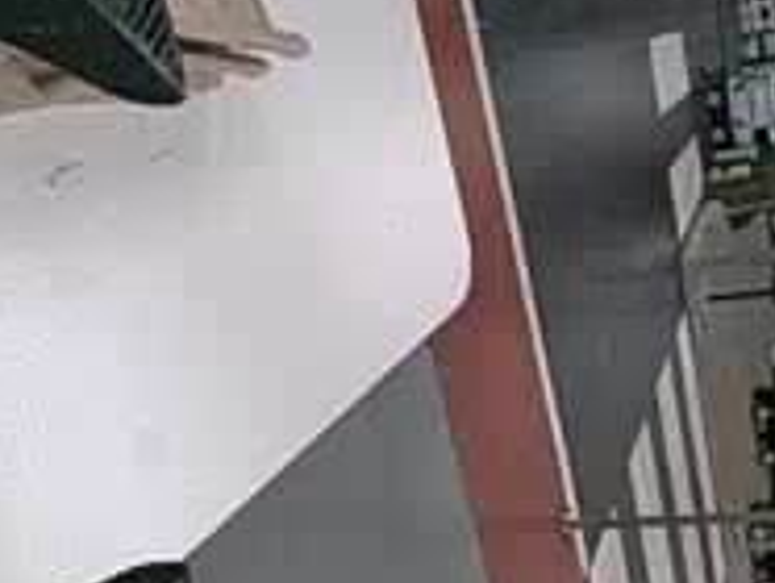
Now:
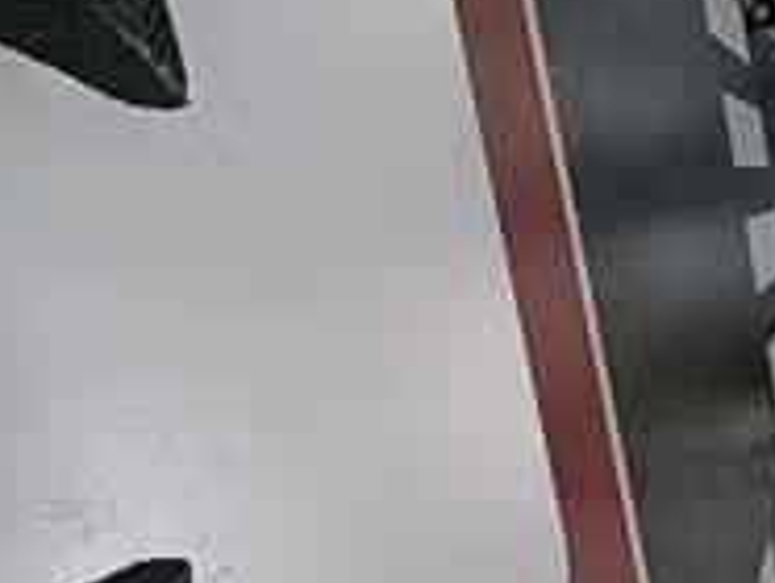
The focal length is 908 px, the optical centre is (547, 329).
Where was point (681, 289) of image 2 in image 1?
[583, 106]
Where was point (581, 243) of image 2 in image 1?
[481, 49]
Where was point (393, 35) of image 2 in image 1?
out of view
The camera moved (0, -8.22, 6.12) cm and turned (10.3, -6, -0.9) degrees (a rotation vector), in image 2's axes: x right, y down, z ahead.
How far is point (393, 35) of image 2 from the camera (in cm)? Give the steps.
Match in image 1: out of view, so can't triangulate
Estimated depth ≈ 45.3 cm
